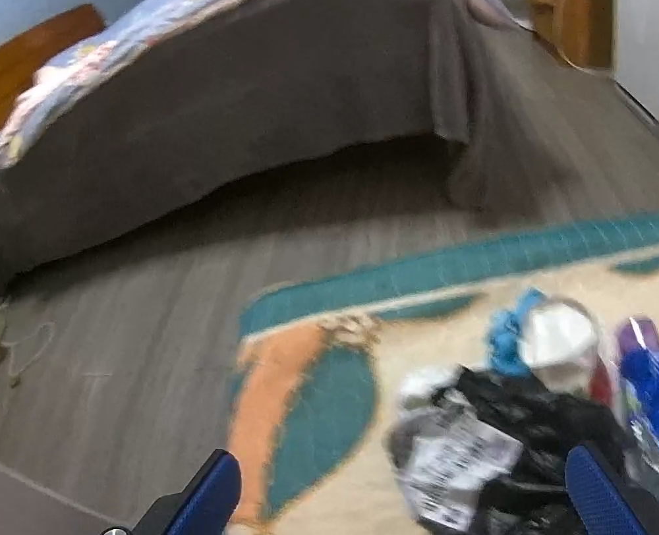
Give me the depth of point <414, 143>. 99.0 cm.
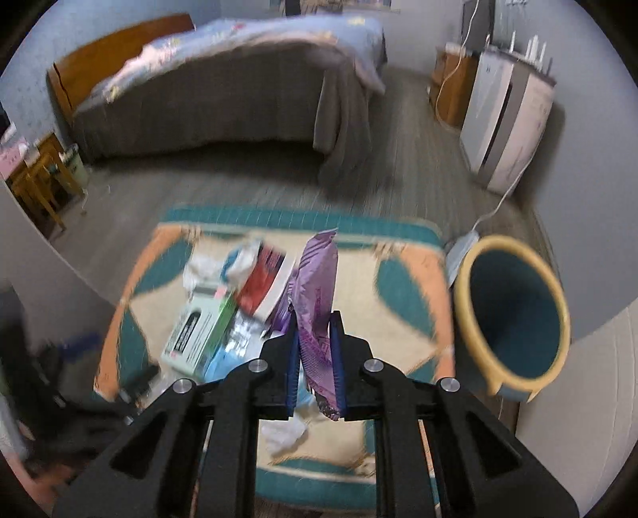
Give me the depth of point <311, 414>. 23.5 cm.
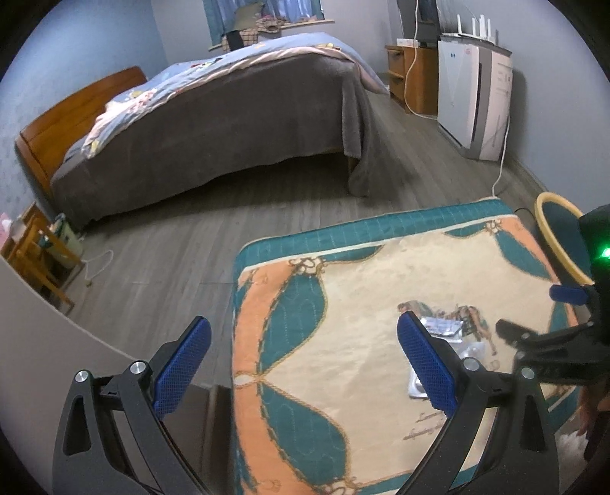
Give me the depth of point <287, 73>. 54.3 cm.
